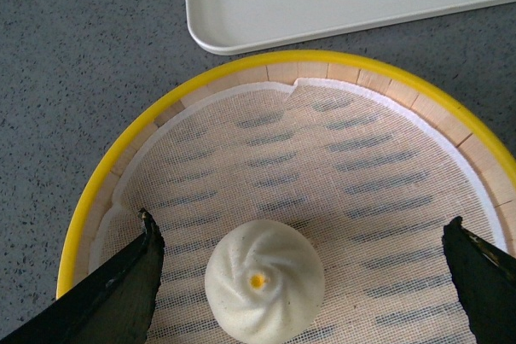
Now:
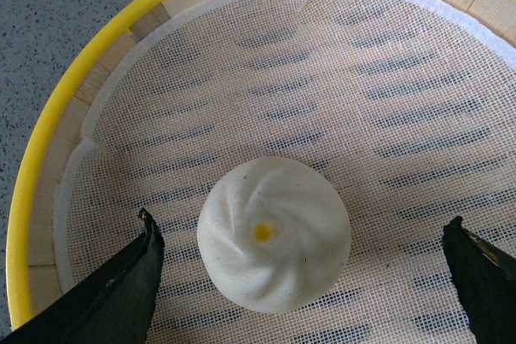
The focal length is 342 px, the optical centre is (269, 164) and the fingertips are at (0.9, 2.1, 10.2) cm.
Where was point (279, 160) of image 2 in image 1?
[269, 223]
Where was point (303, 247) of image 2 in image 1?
[287, 292]
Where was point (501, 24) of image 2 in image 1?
[434, 119]
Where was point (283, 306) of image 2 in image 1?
[272, 340]
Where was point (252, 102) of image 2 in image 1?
[248, 172]
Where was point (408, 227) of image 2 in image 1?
[370, 275]
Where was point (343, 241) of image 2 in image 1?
[318, 288]
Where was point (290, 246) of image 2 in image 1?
[277, 292]
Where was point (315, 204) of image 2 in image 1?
[296, 258]
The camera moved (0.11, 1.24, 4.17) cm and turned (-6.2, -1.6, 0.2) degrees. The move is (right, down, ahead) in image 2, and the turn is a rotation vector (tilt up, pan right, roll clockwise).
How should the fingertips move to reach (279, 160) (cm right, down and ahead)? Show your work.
In image 1: (269, 223)
Lens distortion: small
Corrected for the turn = (269, 223) rotated by (6.2, 1.6, -0.2) degrees = (279, 185)
Parallax in y = 185 − 160 = 25 px
Pixels from centre = 185 − 164 = 21 px
Depth = (focal length × move down − pixels from centre × move ahead) ÷ parallax = (342 × 1.24 − 21 × 4.17) ÷ 25 = (424.08 − 87.57) ÷ 25 = 336.51 ÷ 25 = 13.5 cm
Right of the camera = (x − centre x) × depth ÷ focal length = (279 − 269) × 13.5 ÷ 342 = 0.4 cm
Down from the camera = (y − centre y) × depth ÷ focal length = (160 − 164) × 13.5 ÷ 342 = -0.2 cm
Offset = (right, down, depth) − fingertips = (0.4, -0.2, 13.5) − (0.9, 2.1, 10.2) = (-0.5, -2.3, 3.3) cm
Is that point where the fingertips would close? no
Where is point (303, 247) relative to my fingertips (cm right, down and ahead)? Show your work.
In image 1: (287, 292)
Lens distortion: small
Corrected for the turn = (287, 292) rotated by (6.2, 1.6, -0.2) degrees = (296, 251)
Parallax in x = 296 − 303 = -7 px, too small to triangulate
Estimated depth ≈ 11.2 cm
Right of the camera = (x − centre x) × depth ÷ focal length = (303 − 269) × 11.2 ÷ 342 = 1.1 cm
Down from the camera = (y − centre y) × depth ÷ focal length = (247 − 164) × 11.2 ÷ 342 = 2.7 cm
Offset = (right, down, depth) − fingertips = (1.1, 2.7, 11.2) − (0.9, 2.1, 10.2) = (0.2, 0.6, 1.0) cm
Is that point where the fingertips would close? maybe
